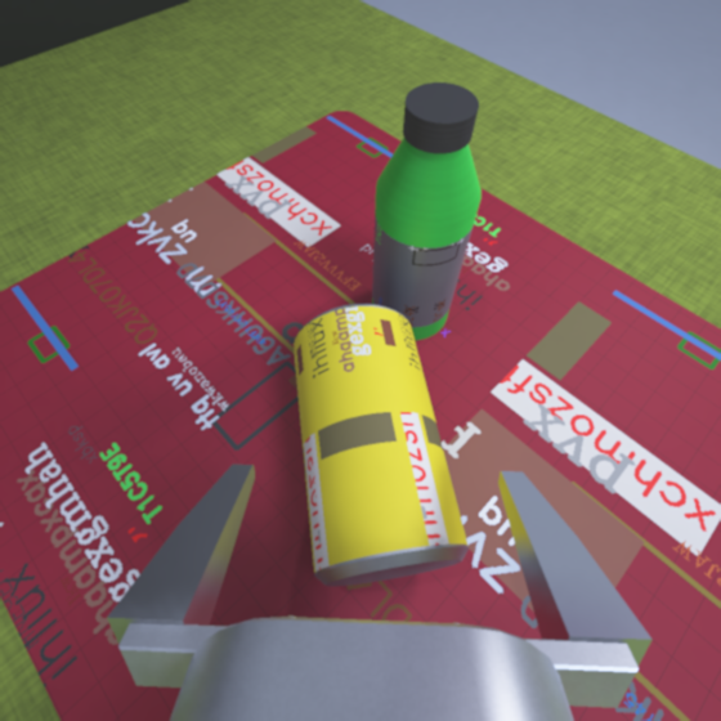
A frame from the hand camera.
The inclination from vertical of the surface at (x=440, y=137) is 0°.
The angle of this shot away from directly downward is 31°.
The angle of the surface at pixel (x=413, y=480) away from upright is 69°.
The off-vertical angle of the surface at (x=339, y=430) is 63°.
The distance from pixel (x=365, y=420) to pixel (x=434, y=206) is 10 cm.
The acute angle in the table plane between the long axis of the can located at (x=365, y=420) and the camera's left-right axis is 81°.
